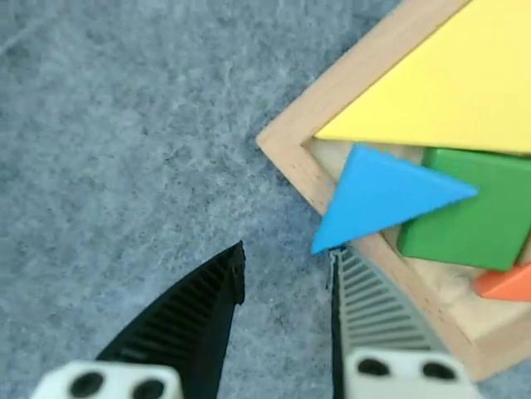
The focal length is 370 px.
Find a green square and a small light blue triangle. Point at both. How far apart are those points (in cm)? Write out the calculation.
Green square: pixel (478, 225), depth ≈ 11.2 cm
Small light blue triangle: pixel (380, 196), depth ≈ 10.2 cm
Offset in the image plane ≈ 3.3 cm
Depth offset = 11.2 - 10.2 = 1.0 cm
Total distance = √(offset in the image plane² + depth offset²) = √(3.3² + 1.0²) = 3.4 cm
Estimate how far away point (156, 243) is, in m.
0.13
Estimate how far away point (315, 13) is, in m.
0.10
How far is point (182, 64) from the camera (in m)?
0.11
